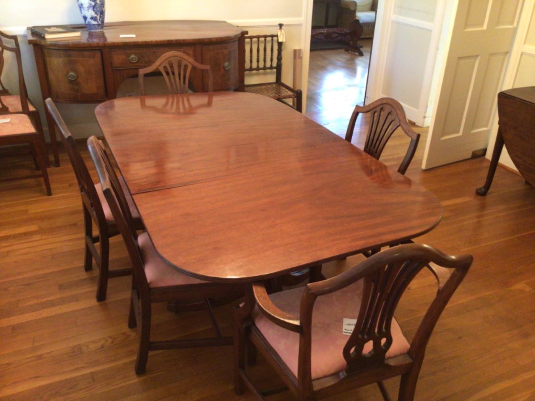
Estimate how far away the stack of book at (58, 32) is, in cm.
296.9
